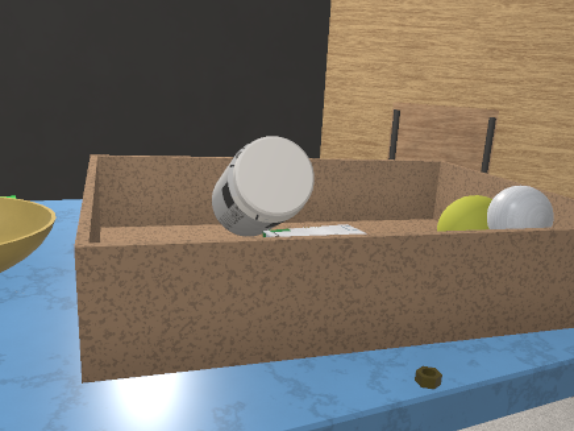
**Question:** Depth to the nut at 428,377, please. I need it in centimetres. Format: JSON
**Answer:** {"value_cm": 29.9}

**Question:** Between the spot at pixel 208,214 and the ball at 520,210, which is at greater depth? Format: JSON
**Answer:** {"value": "spot at pixel 208,214"}

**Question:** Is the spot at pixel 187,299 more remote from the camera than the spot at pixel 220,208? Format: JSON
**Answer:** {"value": false}

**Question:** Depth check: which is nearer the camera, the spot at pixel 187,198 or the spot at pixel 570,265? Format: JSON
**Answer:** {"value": "spot at pixel 570,265"}

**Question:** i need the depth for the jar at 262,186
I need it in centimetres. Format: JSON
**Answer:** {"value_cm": 41.8}

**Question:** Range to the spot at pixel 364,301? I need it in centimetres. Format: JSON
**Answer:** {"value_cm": 33.0}

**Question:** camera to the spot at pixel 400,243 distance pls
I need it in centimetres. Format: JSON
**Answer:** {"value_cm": 32.8}

